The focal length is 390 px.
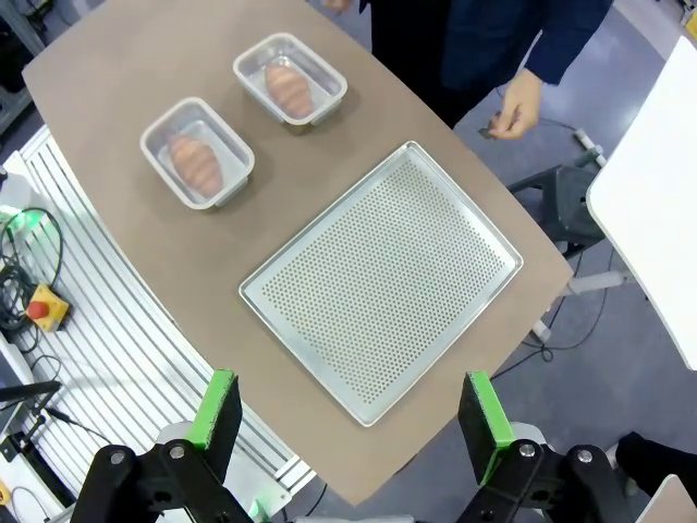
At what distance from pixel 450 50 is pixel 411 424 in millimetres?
709

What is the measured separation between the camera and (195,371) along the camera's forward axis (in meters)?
0.721

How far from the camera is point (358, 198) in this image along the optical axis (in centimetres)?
66.4

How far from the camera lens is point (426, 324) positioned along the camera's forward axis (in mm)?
646

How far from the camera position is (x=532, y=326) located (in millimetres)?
671

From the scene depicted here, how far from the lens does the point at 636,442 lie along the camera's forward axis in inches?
54.53

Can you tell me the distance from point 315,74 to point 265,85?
9.7 centimetres

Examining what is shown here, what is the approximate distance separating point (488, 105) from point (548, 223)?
80.2 cm

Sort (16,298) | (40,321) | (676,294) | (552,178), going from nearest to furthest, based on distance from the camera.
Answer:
(40,321) < (16,298) < (676,294) < (552,178)

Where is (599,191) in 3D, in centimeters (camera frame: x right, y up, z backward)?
(55.2, 17.3, -74.0)

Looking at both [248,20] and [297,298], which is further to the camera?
[248,20]

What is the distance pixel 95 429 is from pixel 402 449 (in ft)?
2.084

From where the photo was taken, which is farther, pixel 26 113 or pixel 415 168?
pixel 26 113

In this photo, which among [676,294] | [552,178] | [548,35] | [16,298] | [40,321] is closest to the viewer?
[548,35]

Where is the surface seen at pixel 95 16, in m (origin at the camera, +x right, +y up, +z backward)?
(-0.611, 0.607, -0.664)

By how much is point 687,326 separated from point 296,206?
97.5 centimetres

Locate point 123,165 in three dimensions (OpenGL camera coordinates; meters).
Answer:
(-0.413, 0.191, -0.625)

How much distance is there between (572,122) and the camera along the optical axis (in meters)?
1.827

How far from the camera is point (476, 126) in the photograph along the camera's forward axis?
5.703 feet

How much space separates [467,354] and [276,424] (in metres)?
0.341

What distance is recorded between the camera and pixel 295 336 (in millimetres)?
617

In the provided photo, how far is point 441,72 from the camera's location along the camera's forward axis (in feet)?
2.547

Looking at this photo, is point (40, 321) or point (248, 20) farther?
point (248, 20)
